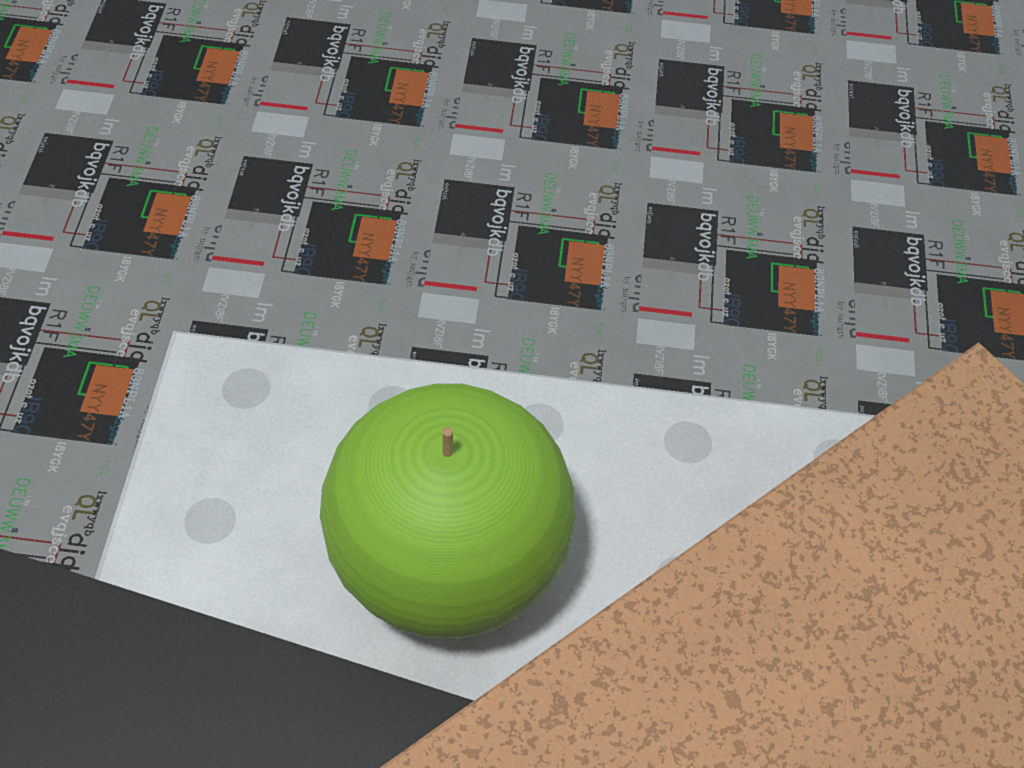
point column 923, row 425 to point column 422, row 584 straight line (mm) = 123
point column 923, row 425 z distance from camera (mm) = 294
which nearer point column 422, row 584 vs point column 809, row 457 = point column 422, row 584
point column 975, row 400 depth (from camera) (mm) = 299
point column 584, row 175 / point column 782, row 252 distance (mm) = 204
foreground pick, point column 494, row 540 vs point column 584, row 175 = point column 494, row 540
